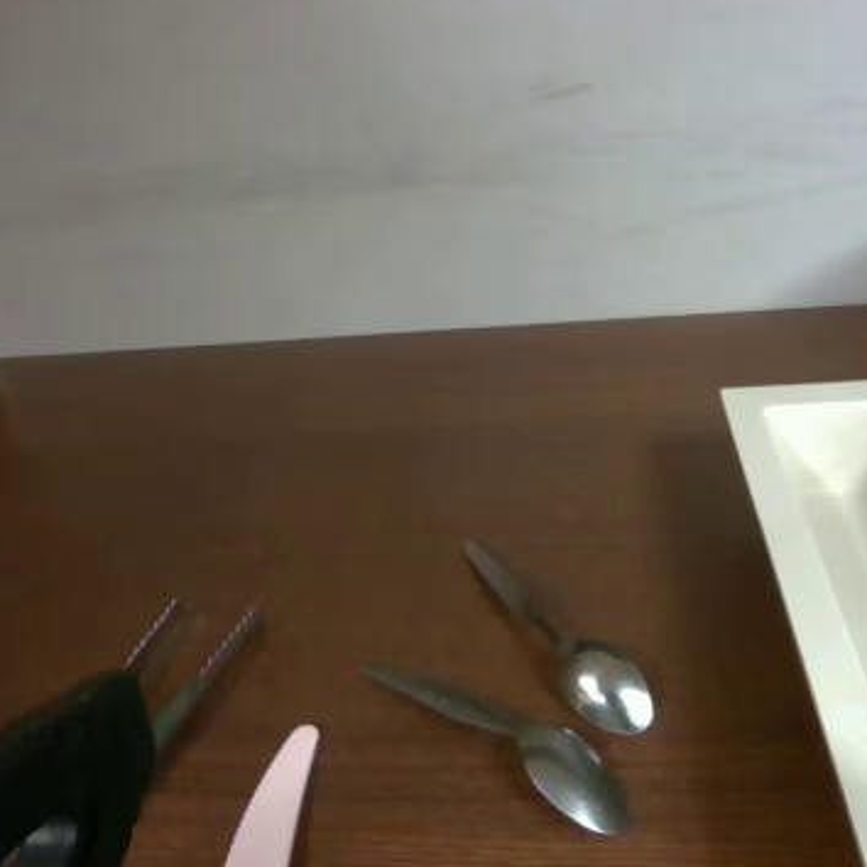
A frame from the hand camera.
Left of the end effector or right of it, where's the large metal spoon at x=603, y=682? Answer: right
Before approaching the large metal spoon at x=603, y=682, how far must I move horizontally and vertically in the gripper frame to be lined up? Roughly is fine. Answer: right 1 in, then down 6 in
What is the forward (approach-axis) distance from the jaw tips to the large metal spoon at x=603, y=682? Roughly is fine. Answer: about 6 in
